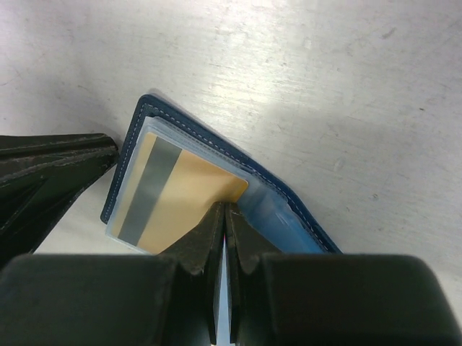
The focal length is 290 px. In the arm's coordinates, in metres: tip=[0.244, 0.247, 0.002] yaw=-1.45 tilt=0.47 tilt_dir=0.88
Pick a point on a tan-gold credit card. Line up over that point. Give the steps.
Tan-gold credit card: at (172, 187)
Where the gripper would land: (225, 204)
Error right in the picture ≈ -0.026 m
Error up in the picture ≈ 0.010 m
Picture right, in the arm's axes = (cos(yaw), sin(yaw)) = (cos(-1.45), sin(-1.45)) = (0.121, -0.993)
Picture up, in the arm's axes = (-sin(yaw), cos(yaw)) = (0.993, 0.121)
Move = error right · picture right + error up · picture up = -0.026 · (0.121, -0.993) + 0.010 · (0.993, 0.121) = (0.007, 0.027) m
New position = tip + move = (0.244, 0.247) + (0.007, 0.027) = (0.251, 0.274) m
Distance to move = √(0.007² + 0.027²) = 0.028 m
Lined up already (within 0.02 m)? 0.028 ≥ 0.02, so no
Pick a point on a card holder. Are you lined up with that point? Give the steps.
Card holder: at (270, 205)
Where the gripper would land: (225, 204)
Error right in the picture ≈ 0.025 m
Error up in the picture ≈ 0.008 m
Picture right, in the arm's axes = (cos(yaw), sin(yaw)) = (cos(-1.45), sin(-1.45)) = (0.121, -0.993)
Picture up, in the arm's axes = (-sin(yaw), cos(yaw)) = (0.993, 0.121)
Move = error right · picture right + error up · picture up = 0.025 · (0.121, -0.993) + 0.008 · (0.993, 0.121) = (0.011, -0.024) m
New position = tip + move = (0.244, 0.247) + (0.011, -0.024) = (0.255, 0.223) m
Distance to move = √(0.011² + (-0.024)²) = 0.026 m
Lined up (within 0.02 m)? 0.026 ≥ 0.02, so no
